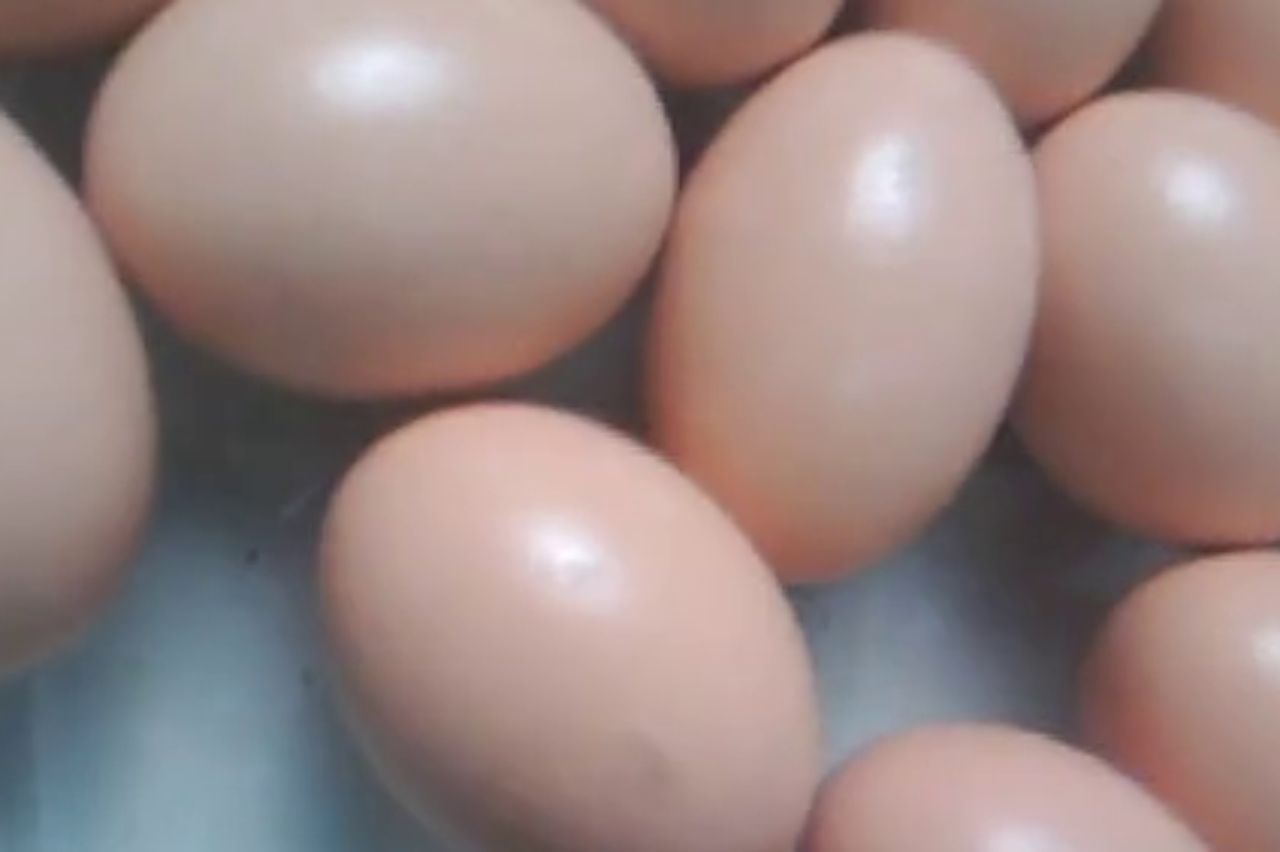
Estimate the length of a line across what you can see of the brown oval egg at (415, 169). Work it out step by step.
Physical size: about 5.5 cm
Opposite edges: (89, 169), (674, 169)
Size in the image = 674 - 89 = 585 px
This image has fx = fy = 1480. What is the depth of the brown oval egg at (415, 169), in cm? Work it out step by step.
Distance = focal length * physical size / size in the image = 1480 * 5.5 / 585 = 13.9 cm
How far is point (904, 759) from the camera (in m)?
0.165
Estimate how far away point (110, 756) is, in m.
0.164
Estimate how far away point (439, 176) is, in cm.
13.4
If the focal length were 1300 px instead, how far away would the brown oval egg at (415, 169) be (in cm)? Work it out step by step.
Distance = focal length * physical size / size in the image = 1300 * 5.5 / 585 = 12.2 cm
